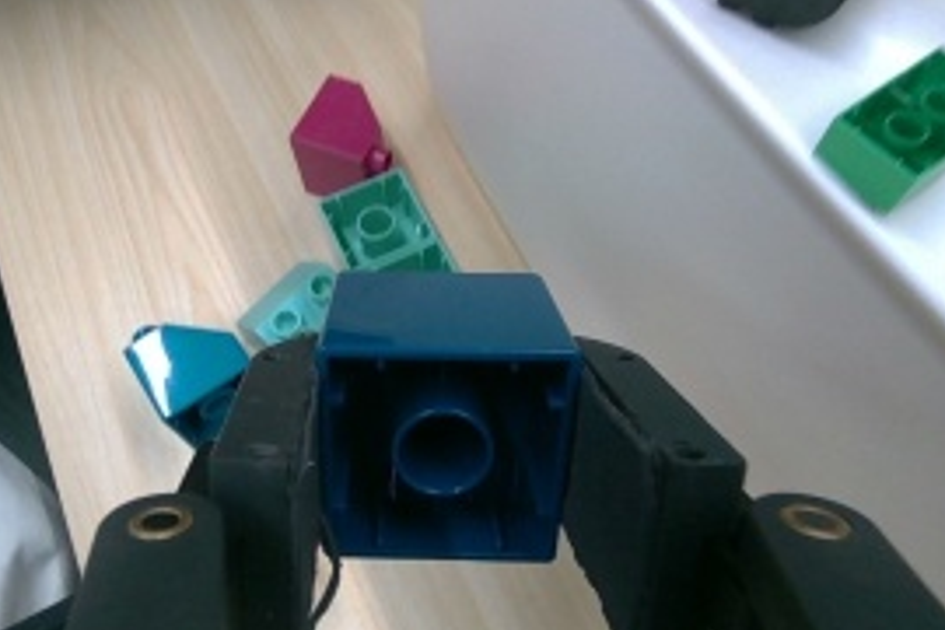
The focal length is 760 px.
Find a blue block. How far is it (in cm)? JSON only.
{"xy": [187, 358], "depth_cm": 23.2}
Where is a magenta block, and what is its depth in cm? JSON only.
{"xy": [341, 152], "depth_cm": 25.8}
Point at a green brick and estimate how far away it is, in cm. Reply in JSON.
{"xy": [932, 113], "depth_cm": 23.6}
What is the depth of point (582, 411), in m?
0.09
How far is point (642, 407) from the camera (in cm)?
8.2
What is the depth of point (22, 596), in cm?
27.6
